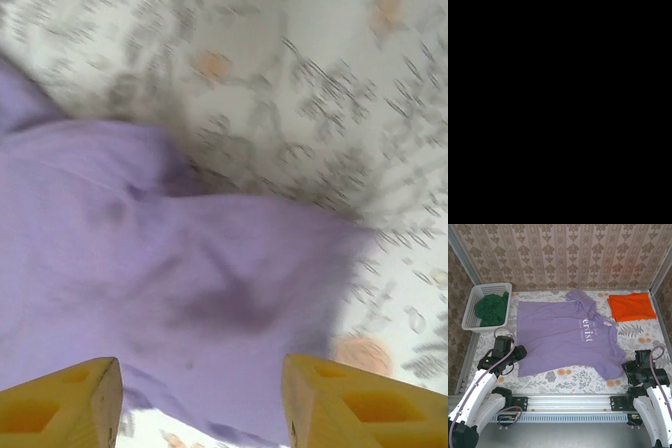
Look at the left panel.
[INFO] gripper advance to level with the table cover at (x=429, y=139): 0.080 m
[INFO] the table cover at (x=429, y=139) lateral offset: Right: 0.092 m
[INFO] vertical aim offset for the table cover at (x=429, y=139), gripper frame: Up: 0.040 m
